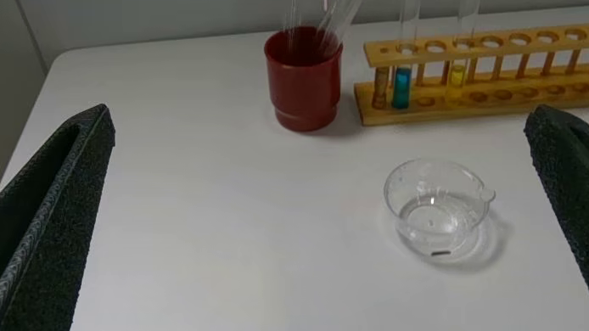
> What is the Euclidean distance between the dark red cup seen at (302,70) and the emptied blue tube seen at (400,100), in mm? A rough figure will do.
120
> depth of the emptied blue tube seen at (400,100)
(Unit: mm) A rough figure will do.
586
> Please work out how wide the dark red cup seen at (302,70) is. (Unit: mm) A rough figure will do.
73
> How much length does the dark red cup seen at (302,70) have, in mm? A rough figure will do.
112
